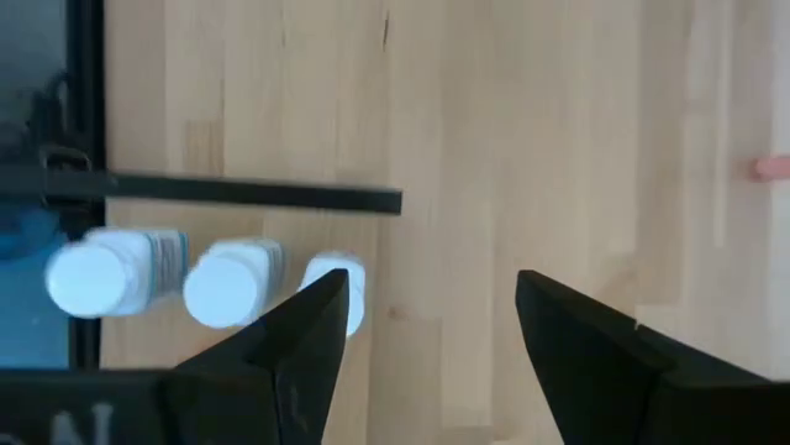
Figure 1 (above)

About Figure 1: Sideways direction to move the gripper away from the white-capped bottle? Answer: right
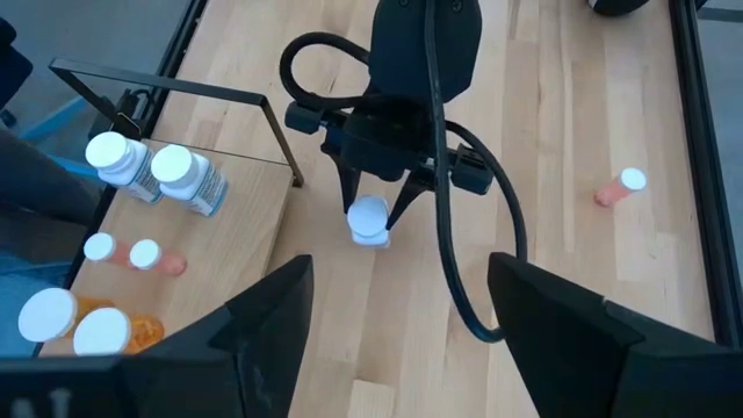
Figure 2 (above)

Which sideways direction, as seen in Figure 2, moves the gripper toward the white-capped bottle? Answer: left
